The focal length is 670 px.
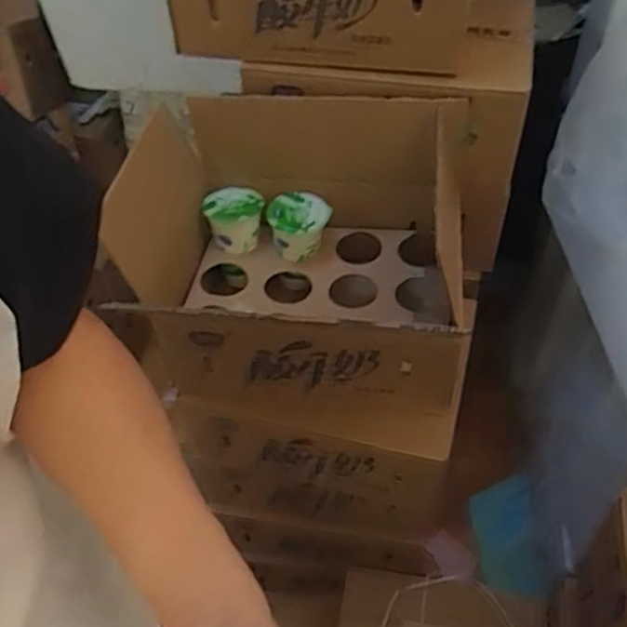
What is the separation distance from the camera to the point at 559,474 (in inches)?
51.84

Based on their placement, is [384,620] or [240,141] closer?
[240,141]

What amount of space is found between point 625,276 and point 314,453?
48.7cm

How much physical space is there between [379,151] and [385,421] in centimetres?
36.0

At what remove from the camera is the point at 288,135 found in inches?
35.59

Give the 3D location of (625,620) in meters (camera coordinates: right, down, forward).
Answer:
(0.350, 0.345, 0.751)

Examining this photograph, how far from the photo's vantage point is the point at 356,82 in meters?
0.843

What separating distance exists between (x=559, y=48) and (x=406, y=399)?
2.689 ft

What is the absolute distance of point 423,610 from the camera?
1.123 metres

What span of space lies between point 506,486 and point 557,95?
0.822 metres

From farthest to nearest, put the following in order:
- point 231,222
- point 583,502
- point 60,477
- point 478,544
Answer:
point 478,544 → point 583,502 → point 231,222 → point 60,477

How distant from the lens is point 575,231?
93.2 centimetres

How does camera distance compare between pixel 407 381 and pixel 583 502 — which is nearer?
pixel 407 381

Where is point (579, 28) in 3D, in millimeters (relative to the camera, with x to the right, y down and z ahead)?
(499, -535, 1255)

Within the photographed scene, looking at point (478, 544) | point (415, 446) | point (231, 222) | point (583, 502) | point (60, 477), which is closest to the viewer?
point (60, 477)

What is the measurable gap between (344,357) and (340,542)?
0.424 metres

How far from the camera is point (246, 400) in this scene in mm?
901

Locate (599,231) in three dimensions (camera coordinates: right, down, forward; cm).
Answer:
(41.5, -12.0, 97.1)

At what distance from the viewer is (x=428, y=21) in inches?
31.66

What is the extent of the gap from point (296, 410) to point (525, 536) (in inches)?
29.70

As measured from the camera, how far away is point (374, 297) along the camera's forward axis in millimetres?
943

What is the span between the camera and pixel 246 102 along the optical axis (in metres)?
0.880

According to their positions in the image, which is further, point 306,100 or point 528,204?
point 528,204
